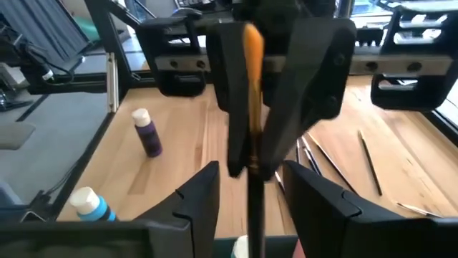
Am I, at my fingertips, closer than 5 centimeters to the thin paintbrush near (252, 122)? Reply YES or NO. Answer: YES
